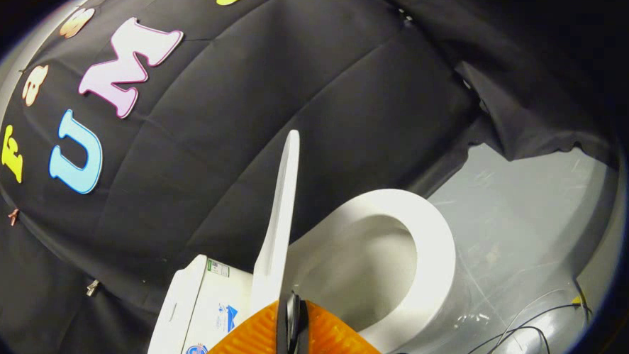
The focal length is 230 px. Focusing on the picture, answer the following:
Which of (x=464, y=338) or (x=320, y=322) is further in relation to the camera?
(x=464, y=338)

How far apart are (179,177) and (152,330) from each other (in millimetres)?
1008

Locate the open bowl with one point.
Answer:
(371, 279)

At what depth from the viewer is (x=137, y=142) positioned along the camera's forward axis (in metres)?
0.590

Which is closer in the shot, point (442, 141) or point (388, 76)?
point (388, 76)

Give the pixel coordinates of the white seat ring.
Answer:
(431, 251)

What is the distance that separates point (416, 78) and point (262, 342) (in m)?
0.858

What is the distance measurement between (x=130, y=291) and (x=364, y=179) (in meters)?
1.251

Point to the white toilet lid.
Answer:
(277, 222)

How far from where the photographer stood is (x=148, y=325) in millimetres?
737

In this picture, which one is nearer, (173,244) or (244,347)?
(244,347)

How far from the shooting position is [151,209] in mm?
680

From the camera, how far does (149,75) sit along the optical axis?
1.695ft

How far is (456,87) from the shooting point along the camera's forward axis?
28.24 inches

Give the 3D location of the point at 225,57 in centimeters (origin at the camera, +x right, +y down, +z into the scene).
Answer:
(-23.9, -41.1, 55.5)

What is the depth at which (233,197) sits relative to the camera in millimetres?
728

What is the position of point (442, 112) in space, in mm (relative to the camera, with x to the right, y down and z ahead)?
(481, -294, 750)

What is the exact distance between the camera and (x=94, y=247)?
2.160ft

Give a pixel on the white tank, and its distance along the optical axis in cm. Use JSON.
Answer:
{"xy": [198, 307], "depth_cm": 37.2}

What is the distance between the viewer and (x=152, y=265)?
2.506ft

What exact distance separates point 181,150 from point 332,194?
52.6 cm
